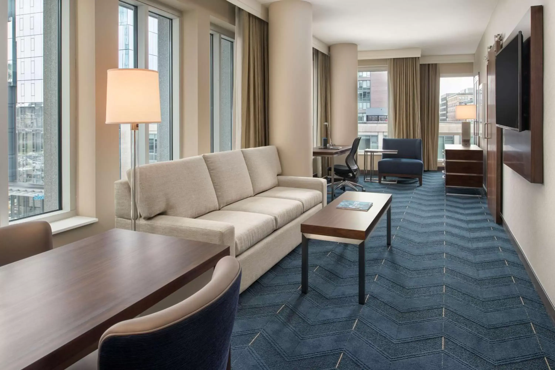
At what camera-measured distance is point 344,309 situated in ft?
8.39

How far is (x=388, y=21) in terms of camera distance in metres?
6.10

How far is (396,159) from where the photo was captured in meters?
7.67

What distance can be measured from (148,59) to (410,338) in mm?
3261

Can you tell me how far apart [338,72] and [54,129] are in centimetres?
591

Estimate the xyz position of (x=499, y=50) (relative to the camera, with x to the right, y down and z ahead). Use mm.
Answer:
(2302, -1392, 4215)

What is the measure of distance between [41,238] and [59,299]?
634mm

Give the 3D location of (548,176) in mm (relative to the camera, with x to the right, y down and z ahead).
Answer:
(1705, -51, 2555)

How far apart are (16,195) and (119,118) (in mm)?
1009

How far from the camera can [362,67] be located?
9234 mm

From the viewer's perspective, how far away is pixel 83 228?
2.90 metres

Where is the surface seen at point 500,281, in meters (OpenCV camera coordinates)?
(1.64, 0.71, 2.98)

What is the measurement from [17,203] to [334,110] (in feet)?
20.1

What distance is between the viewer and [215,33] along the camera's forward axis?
15.9 ft

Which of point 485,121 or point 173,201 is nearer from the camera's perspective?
point 173,201

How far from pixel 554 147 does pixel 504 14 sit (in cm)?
282

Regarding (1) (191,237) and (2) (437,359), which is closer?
(2) (437,359)

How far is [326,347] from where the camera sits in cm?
213

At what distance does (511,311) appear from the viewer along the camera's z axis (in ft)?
8.25

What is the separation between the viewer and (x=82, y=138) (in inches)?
117

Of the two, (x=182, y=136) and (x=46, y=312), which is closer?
(x=46, y=312)

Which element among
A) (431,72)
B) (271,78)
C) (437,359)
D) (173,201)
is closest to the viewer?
(437,359)

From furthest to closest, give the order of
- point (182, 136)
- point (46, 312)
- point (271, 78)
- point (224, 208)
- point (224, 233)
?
1. point (271, 78)
2. point (182, 136)
3. point (224, 208)
4. point (224, 233)
5. point (46, 312)
